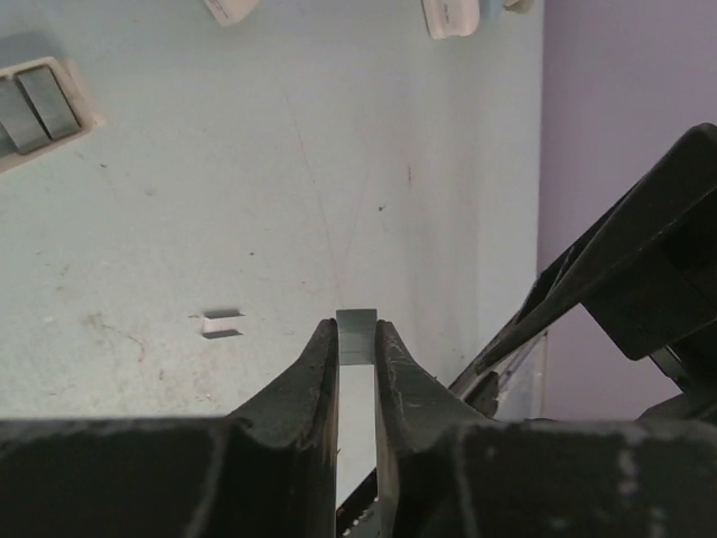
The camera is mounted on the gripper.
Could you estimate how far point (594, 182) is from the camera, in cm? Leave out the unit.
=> 69.0
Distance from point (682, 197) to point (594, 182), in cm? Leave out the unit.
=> 57.2
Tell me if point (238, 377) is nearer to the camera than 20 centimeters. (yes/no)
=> No.
